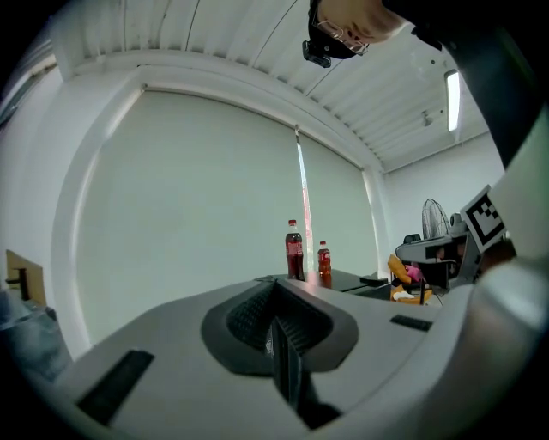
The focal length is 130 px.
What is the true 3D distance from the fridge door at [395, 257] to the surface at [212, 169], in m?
The camera can't see the fridge door from here.

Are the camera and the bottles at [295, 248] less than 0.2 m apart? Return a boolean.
False

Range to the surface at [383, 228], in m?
1.845 m.

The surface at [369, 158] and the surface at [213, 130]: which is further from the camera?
The surface at [369, 158].

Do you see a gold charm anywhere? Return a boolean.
False

